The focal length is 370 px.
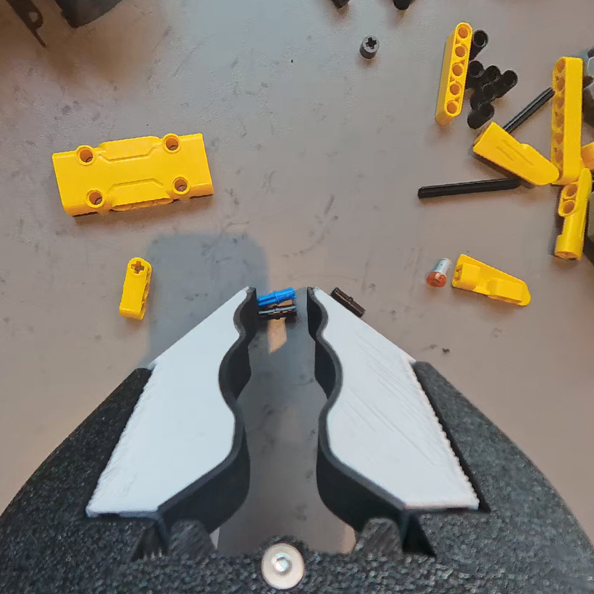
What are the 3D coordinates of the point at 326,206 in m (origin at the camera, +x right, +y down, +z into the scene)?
(0.012, -0.037, 0.163)

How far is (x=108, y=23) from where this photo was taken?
0.15 metres

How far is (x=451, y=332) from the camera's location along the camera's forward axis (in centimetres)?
16.8

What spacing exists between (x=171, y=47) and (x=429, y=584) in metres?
0.19

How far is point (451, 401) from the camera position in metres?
0.08

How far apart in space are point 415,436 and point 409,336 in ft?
0.31

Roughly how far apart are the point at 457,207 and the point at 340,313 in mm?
91

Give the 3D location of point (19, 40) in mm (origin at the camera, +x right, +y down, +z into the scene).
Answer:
(-107, -97, 149)

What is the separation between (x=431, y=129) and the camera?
0.17m

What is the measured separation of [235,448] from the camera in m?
0.07

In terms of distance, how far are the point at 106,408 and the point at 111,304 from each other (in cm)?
7.9

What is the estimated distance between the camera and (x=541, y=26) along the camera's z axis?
0.18 meters

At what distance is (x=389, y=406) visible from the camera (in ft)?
0.27

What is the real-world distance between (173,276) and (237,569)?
12.1 centimetres

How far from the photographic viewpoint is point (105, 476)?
64mm

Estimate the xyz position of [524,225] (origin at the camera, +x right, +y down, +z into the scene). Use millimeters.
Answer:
(104, -31, 177)

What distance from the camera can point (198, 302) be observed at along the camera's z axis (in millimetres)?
152
